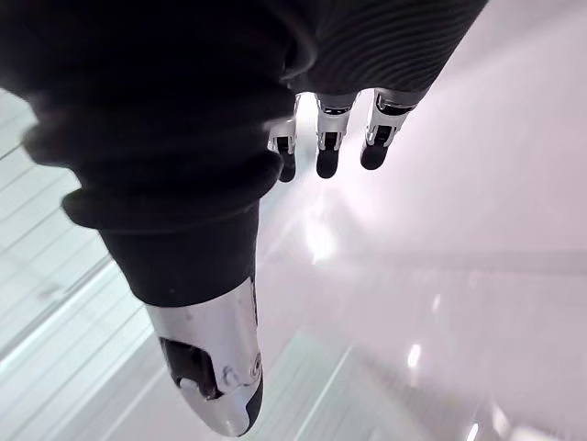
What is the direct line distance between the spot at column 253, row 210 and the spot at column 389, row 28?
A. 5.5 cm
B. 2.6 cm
A.
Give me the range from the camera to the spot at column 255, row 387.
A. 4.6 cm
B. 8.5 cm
B.
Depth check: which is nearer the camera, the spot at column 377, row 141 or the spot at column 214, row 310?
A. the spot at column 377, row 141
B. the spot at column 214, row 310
B.
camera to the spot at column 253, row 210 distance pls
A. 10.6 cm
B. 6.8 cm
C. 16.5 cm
B.
